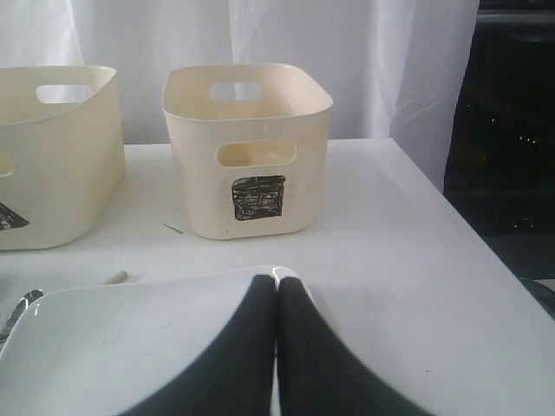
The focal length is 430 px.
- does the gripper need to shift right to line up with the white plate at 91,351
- nope
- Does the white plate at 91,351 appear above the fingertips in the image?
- nope
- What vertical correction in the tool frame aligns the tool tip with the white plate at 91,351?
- down 16.2 cm
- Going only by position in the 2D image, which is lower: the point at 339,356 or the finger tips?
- the point at 339,356
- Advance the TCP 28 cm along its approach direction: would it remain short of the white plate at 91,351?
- nope
